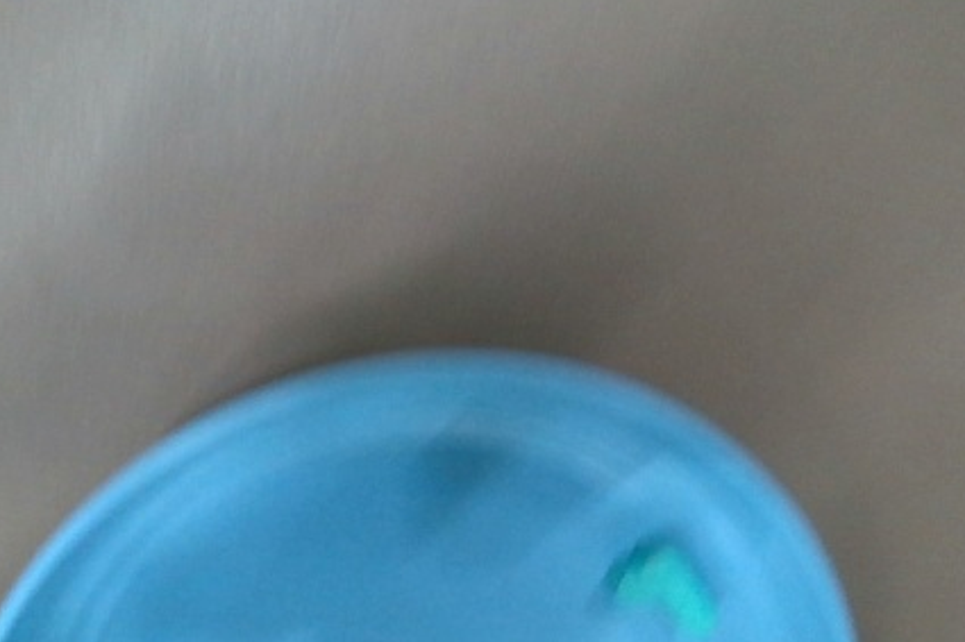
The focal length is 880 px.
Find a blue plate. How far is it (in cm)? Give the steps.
Location: (366, 520)
Endpoints: (28, 571), (852, 638)
Span in pixels = √((852 - 28)² + (638 - 571)²) = 827 px
True span ≈ 17.5 cm
Depth = focal length · true span / span in pixels = 880 · 17.5 / 827 = 18.6 cm
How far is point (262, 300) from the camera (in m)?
0.18
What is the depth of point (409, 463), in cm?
19.1
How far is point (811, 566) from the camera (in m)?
0.19
